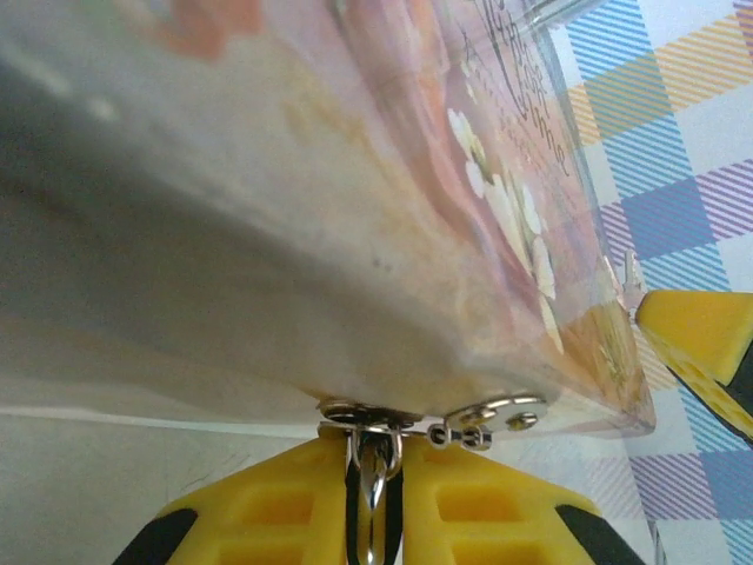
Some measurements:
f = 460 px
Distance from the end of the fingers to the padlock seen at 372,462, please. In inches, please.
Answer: 0.6 in
